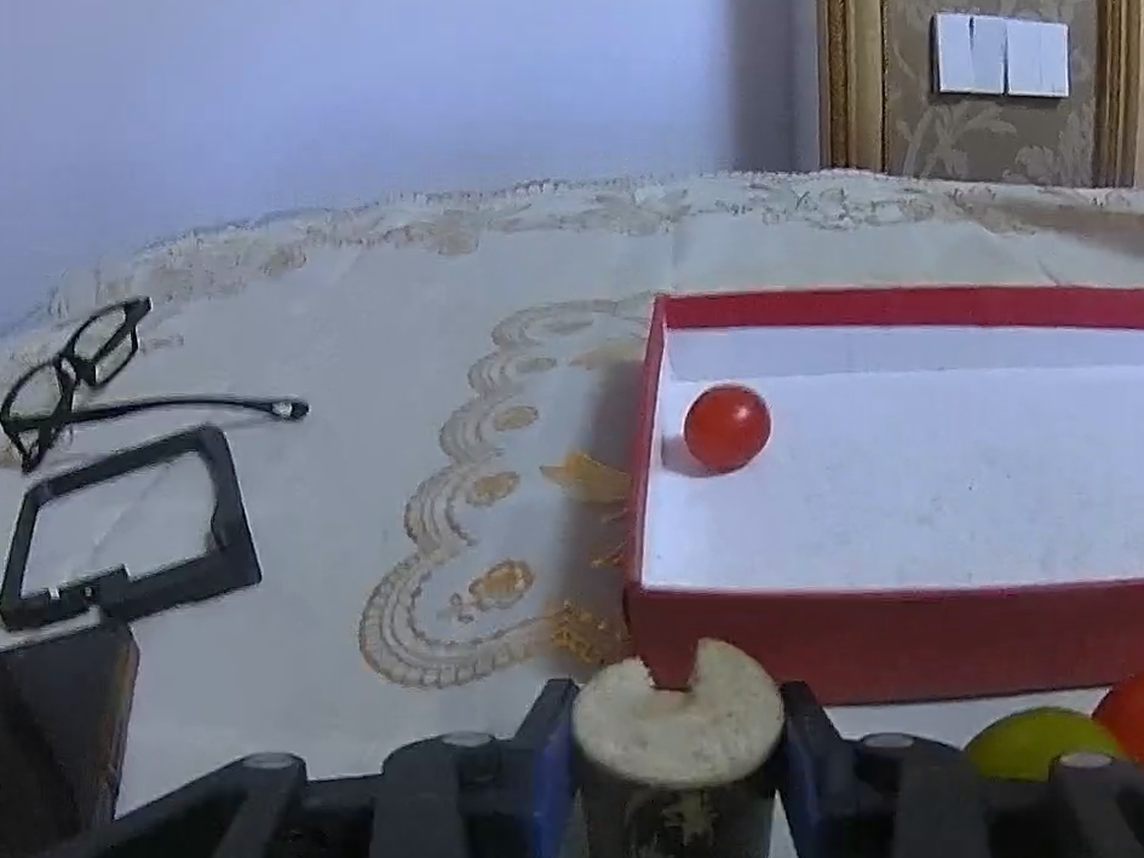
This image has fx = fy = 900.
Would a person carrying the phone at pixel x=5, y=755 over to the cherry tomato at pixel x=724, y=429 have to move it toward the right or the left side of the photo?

right

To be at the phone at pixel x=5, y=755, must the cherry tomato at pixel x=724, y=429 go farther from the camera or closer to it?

closer

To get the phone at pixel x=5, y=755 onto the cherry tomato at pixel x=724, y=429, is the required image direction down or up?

up

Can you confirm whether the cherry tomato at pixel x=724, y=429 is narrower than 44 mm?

yes

